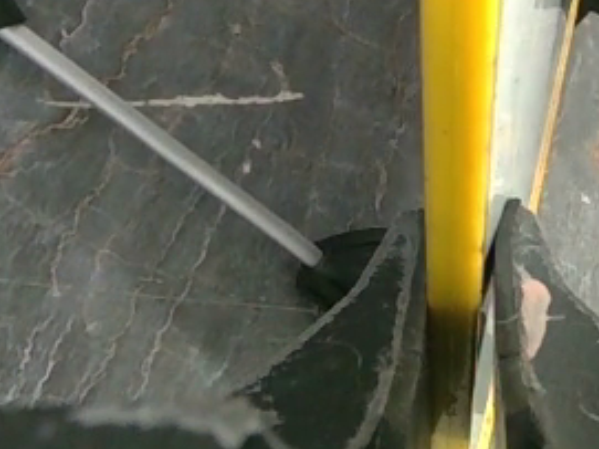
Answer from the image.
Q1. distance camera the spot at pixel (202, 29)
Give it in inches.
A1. 9.2 inches

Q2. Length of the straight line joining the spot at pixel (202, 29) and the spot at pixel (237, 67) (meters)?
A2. 0.012 meters

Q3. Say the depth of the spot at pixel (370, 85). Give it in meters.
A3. 0.265 meters

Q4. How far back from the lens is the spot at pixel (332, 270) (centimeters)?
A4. 23.6 centimeters

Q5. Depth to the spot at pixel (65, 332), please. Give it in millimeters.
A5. 200 millimeters

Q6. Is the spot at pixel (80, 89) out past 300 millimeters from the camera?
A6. no

